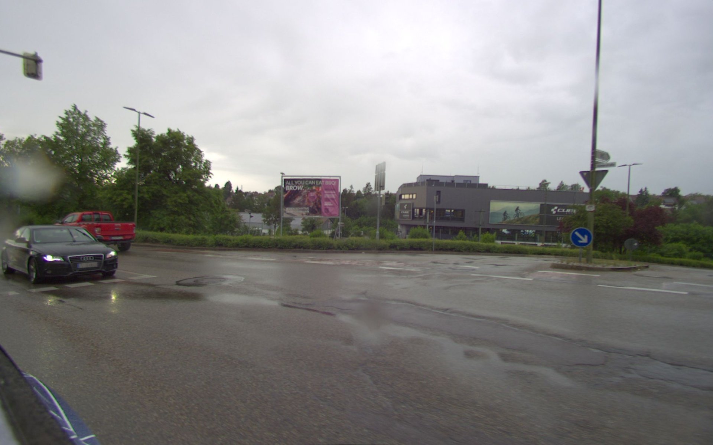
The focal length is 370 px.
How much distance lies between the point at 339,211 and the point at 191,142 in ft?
45.1

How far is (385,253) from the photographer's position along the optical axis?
18.5m

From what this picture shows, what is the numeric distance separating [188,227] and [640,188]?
25.0 meters

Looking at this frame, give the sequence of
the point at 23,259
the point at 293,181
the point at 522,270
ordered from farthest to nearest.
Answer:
the point at 293,181, the point at 522,270, the point at 23,259

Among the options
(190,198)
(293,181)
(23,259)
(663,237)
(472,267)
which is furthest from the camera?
(663,237)

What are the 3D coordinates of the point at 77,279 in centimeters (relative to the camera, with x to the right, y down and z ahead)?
(-707, 146, 958)

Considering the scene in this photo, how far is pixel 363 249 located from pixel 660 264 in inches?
1181

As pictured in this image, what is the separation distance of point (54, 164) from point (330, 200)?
852 inches

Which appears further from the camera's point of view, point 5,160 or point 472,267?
point 5,160

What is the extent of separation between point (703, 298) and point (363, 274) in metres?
6.97

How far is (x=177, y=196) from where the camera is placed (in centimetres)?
2481

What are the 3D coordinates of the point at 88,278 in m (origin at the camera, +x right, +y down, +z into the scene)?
(-6.76, 1.43, 9.54)

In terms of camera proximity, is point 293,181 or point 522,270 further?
point 293,181

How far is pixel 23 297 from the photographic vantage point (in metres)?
7.37

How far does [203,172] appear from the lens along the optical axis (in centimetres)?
2645

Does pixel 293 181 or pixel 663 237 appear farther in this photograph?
pixel 663 237

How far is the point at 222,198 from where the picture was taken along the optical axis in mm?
29175

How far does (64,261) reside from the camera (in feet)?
29.8

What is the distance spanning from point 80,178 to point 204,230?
926 centimetres

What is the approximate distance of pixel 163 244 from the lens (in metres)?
21.0

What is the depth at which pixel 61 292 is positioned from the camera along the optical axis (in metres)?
8.12

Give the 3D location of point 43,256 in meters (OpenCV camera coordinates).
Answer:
(-7.44, 0.83, 8.95)

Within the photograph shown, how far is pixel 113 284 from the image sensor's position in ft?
29.7
